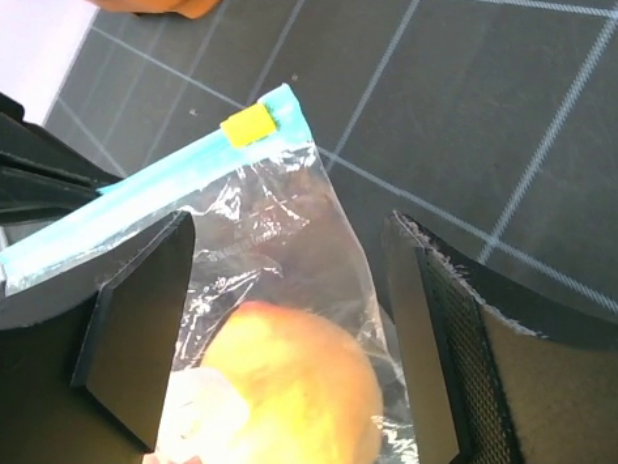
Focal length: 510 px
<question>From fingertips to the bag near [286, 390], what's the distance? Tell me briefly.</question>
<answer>The Euclidean distance from the gripper fingertips to the bag near [286, 390] is 7.0 cm.</answer>
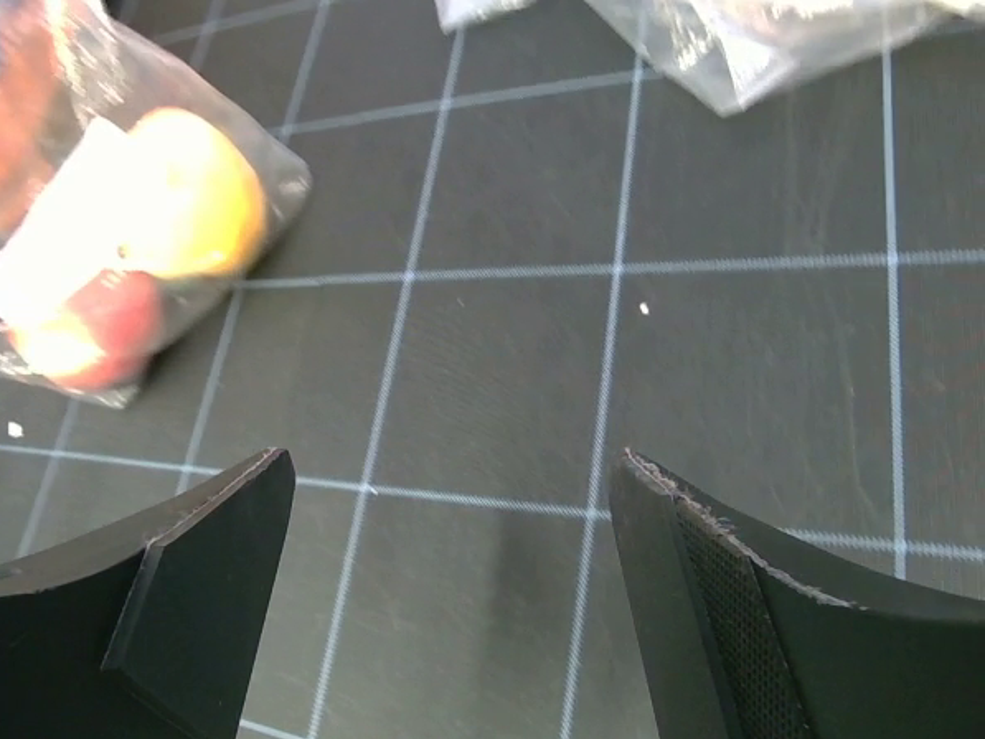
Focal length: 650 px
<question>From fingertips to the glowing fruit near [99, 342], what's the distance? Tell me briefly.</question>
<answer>The Euclidean distance from the gripper fingertips to the glowing fruit near [99, 342] is 25.3 cm.</answer>
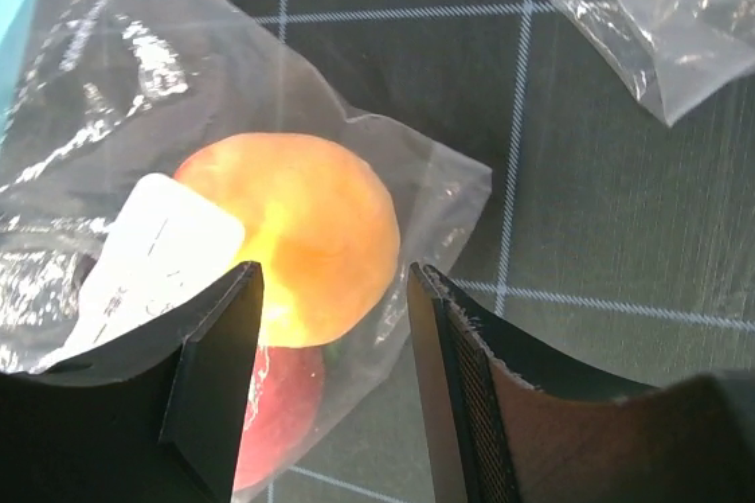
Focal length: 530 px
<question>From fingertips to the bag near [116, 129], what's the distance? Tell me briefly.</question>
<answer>The Euclidean distance from the gripper fingertips to the bag near [116, 129] is 18.9 cm.</answer>
